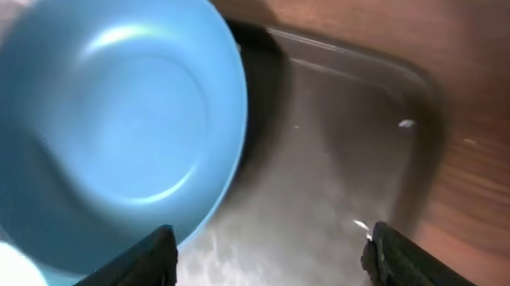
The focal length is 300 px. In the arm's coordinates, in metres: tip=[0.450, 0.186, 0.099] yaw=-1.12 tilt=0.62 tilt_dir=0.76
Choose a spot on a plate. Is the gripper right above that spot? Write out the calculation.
Plate: at (106, 115)
Spot straight below the gripper: (302, 218)
Offset right in the picture ≈ -0.158 m
Offset up in the picture ≈ 0.077 m
Picture right, in the arm's axes = (cos(yaw), sin(yaw)) = (cos(-1.12), sin(-1.12)) = (0.436, -0.900)
Picture up, in the arm's axes = (-sin(yaw), cos(yaw)) = (0.900, 0.436)
Move = offset right × picture right + offset up × picture up = -0.158 × (0.436, -0.900) + 0.077 × (0.900, 0.436) = (0.000, 0.176) m
Goal = tip + move = (0.450, 0.186) + (0.000, 0.176) = (0.450, 0.362) m
Distance to move = √(0.000² + 0.176²) = 0.176 m
Lined up (within 0.02 m)? 0.176 ≥ 0.02, so no
